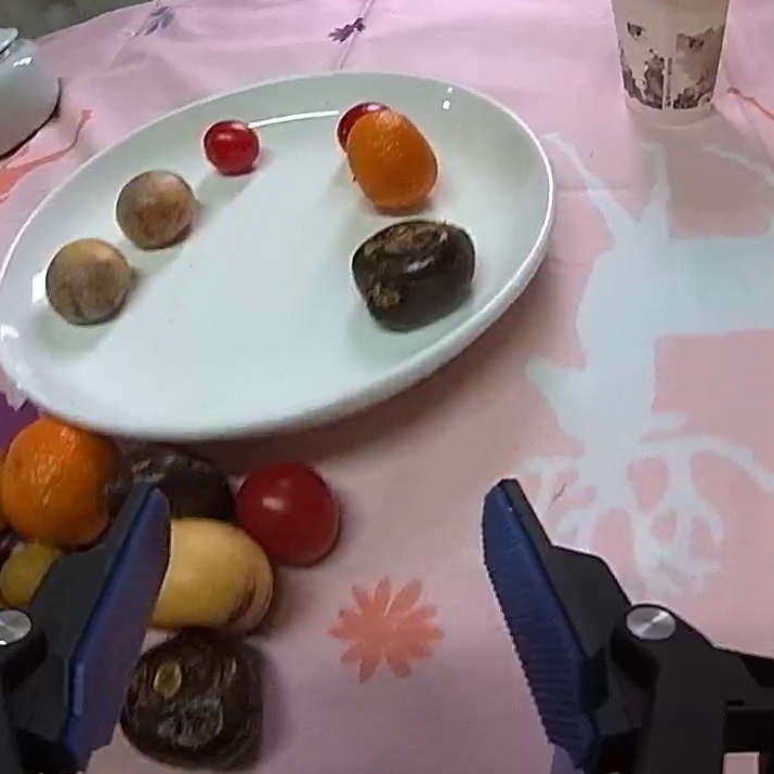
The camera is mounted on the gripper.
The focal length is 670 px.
> Is the dark chestnut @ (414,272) too wide for a 10 centimetres grip?
no
> For reaching the dark chestnut, does the dark fruit @ (191,707) go up or down in the picture?
up
> Would you say the dark chestnut is closer to the viewer than the dark fruit @ (191,707), or farther from the viewer?
farther
> quick one: does the dark fruit @ (191,707) move right or left to get to the dark chestnut?
right
> To reach the plate @ (245,330), which is stationary, would the dark fruit @ (191,707) move closer to the camera or farther from the camera?
farther
> Relative to the plate @ (245,330), is the dark chestnut on the left or the right in the image?
right
> Assuming the plate @ (245,330) stays put, should the dark fruit @ (191,707) be carried down or up in the picture to reach it?
up
